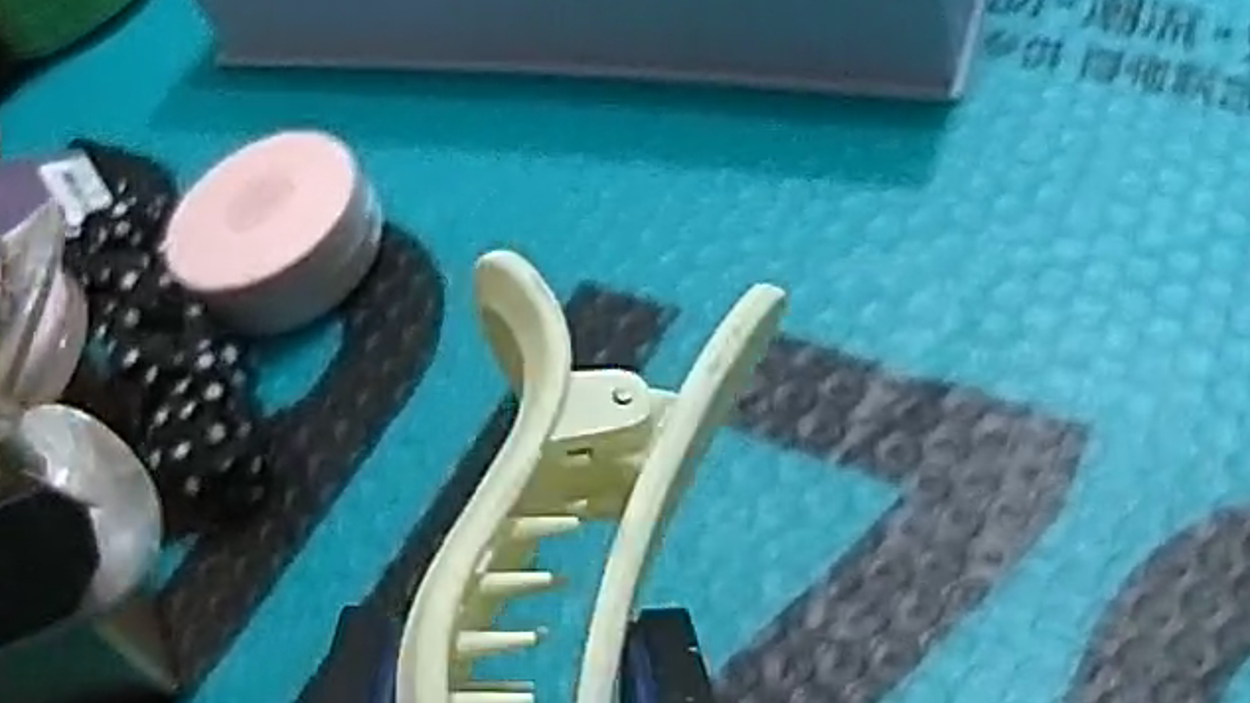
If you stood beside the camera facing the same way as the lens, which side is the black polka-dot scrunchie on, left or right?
Left

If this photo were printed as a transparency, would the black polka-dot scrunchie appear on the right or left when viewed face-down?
Right

